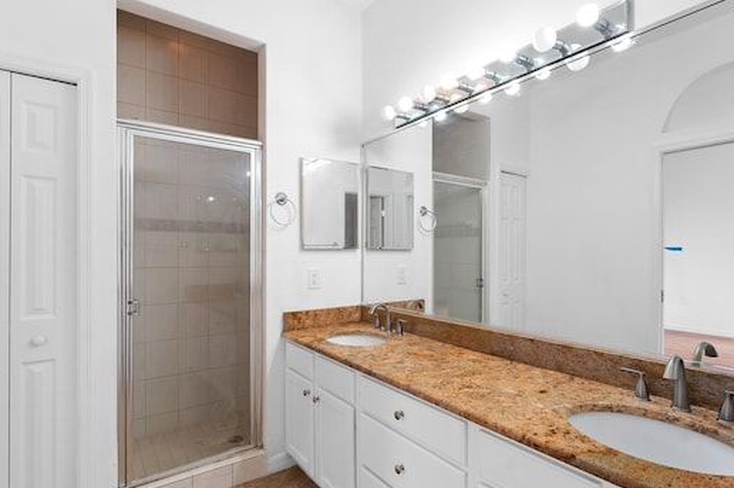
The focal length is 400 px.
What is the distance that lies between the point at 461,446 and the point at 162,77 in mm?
2851

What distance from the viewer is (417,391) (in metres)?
1.33

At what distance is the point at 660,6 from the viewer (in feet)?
4.31

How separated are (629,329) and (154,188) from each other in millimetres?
2206

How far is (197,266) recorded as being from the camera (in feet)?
7.47

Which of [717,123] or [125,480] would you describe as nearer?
[717,123]

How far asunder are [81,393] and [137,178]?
103 cm

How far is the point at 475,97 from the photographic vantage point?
194 cm

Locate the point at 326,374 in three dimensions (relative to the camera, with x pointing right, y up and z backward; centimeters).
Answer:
(-19, -62, -188)

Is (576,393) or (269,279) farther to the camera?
(269,279)

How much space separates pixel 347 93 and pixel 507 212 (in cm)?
144

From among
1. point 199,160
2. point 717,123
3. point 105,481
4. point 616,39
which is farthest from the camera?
point 199,160

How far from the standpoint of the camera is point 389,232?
2509mm

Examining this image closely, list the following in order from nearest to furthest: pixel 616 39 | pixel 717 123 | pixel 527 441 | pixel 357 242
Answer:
1. pixel 527 441
2. pixel 717 123
3. pixel 616 39
4. pixel 357 242

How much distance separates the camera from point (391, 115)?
2305 mm

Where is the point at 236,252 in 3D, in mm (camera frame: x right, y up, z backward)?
(-751, -52, -2331)

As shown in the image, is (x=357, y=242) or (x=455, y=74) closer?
(x=455, y=74)

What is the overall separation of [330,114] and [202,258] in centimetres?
118

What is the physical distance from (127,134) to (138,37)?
3.56 feet

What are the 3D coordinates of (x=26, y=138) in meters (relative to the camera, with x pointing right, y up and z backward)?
(-1.45, 0.45, -1.74)

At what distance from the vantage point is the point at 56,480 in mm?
1745

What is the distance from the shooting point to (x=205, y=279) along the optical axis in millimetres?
2308

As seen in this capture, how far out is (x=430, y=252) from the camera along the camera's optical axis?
223 cm
